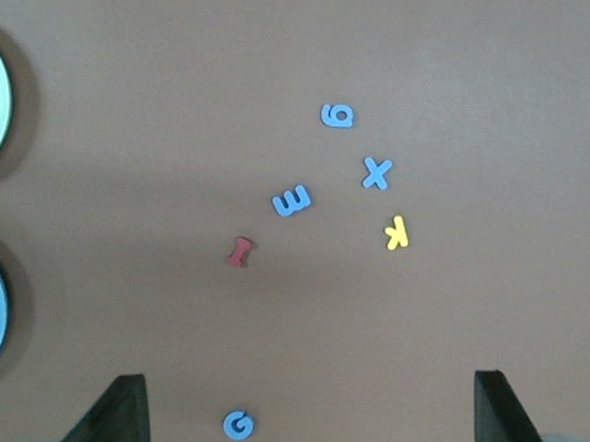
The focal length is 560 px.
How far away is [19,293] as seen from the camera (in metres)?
0.651

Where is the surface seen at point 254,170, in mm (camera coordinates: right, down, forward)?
(-42, -55, 598)

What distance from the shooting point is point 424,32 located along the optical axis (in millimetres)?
555

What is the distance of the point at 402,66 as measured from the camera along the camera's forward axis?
22.15 inches

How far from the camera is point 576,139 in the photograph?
0.551m

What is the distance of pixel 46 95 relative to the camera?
615 mm

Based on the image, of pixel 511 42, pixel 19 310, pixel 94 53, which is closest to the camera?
pixel 511 42

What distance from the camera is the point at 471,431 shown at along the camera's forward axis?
610 mm

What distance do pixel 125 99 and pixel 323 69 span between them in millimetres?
215

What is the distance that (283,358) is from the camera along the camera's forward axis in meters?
0.624

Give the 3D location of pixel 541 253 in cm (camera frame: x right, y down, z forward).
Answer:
(26.3, 3.5, 57.2)

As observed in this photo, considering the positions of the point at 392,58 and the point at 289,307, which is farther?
the point at 289,307

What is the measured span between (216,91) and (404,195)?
228mm

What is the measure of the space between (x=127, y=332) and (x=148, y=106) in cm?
24.9

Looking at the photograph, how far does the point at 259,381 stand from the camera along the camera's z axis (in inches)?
24.86

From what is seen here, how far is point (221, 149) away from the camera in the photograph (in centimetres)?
60.0

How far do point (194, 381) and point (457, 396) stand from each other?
28.9 centimetres

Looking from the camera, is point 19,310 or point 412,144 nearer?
point 412,144

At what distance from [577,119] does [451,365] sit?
11.61 inches

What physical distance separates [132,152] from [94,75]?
92 mm

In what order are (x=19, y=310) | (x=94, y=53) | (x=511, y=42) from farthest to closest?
(x=19, y=310), (x=94, y=53), (x=511, y=42)

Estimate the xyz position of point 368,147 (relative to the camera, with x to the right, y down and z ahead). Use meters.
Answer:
(0.078, -0.078, 0.579)
